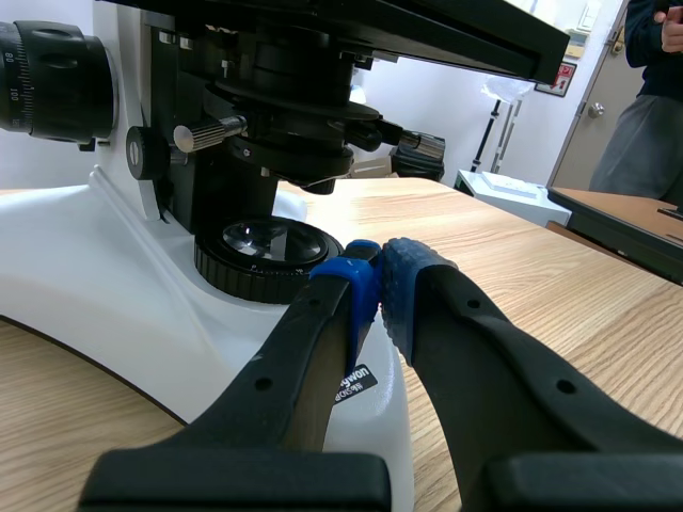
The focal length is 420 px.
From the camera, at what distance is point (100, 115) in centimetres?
20.3

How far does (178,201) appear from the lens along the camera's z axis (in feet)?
0.65

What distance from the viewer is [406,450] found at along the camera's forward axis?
6.35 inches

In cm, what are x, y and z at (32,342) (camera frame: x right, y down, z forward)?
(-16.1, 4.1, 21.4)

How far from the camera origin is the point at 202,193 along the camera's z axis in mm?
189

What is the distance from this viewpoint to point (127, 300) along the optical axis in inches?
6.85

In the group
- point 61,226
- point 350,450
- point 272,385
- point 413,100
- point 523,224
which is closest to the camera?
point 272,385

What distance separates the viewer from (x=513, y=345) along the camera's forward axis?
0.08 metres

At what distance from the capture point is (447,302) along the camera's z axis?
93mm

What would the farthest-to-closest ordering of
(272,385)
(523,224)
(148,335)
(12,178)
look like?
(12,178), (523,224), (148,335), (272,385)

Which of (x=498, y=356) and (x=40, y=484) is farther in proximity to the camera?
(x=40, y=484)

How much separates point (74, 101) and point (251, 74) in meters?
0.10

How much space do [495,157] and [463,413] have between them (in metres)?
2.83

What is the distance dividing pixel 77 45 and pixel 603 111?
2.80 m

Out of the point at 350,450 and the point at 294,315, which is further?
the point at 350,450

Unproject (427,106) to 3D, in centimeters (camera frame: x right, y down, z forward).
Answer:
(47.0, -90.3, 239.4)

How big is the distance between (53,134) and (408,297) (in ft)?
0.64

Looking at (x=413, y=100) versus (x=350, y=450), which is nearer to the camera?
(x=350, y=450)

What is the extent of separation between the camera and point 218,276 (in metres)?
0.16

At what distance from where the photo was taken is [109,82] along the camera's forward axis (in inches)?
7.80

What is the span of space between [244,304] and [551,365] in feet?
0.37

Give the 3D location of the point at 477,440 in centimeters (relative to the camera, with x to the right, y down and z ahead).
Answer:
(2.7, 3.6, 8.4)

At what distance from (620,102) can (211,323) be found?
110.91 inches
